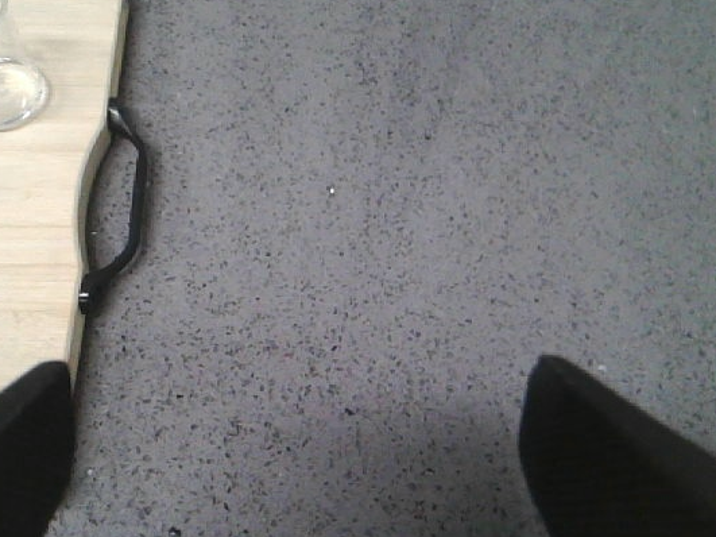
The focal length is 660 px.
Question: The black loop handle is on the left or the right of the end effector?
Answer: left

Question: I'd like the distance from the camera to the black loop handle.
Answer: 28.9 centimetres

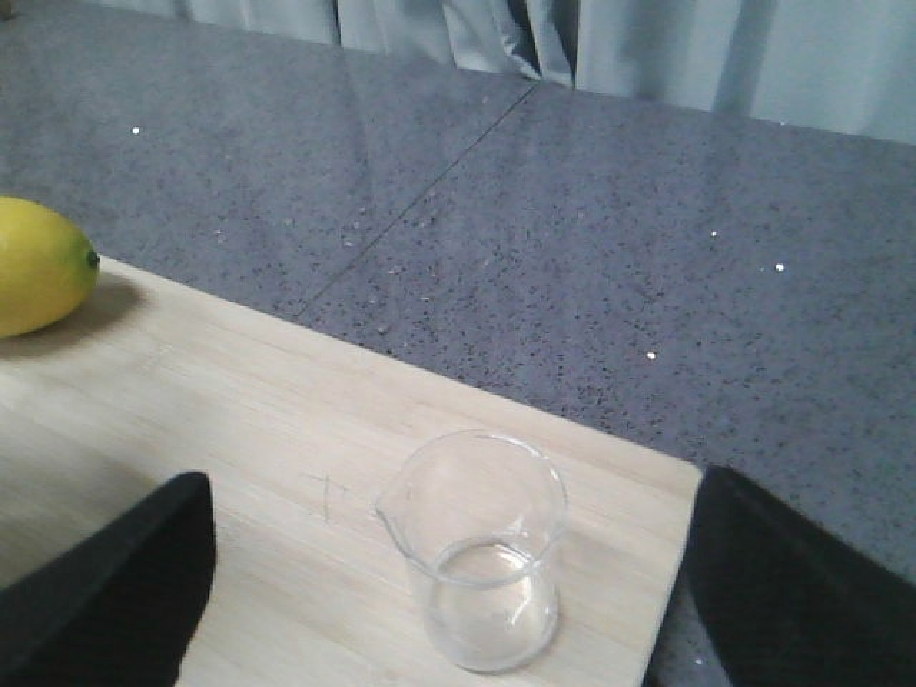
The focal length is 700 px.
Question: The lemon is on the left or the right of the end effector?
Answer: left

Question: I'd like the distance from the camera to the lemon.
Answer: 31.2 centimetres

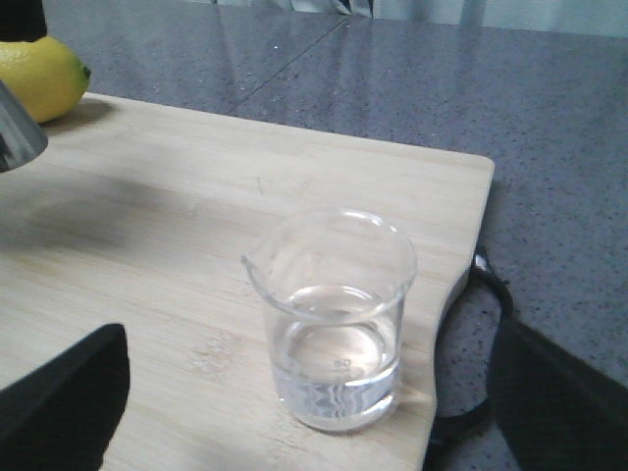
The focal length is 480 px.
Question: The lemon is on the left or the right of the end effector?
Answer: left

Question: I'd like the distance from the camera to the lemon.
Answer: 31.6 centimetres

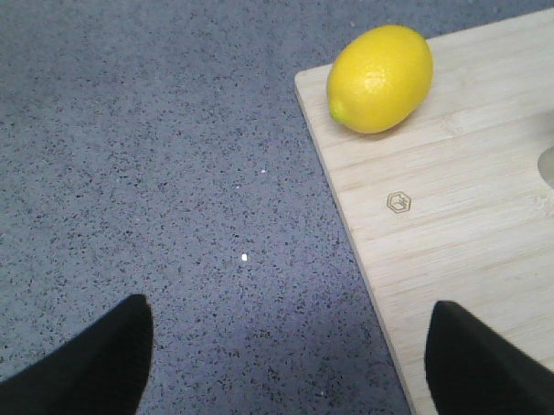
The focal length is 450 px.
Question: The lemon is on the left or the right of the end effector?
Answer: right

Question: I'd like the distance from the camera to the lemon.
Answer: 29.6 centimetres

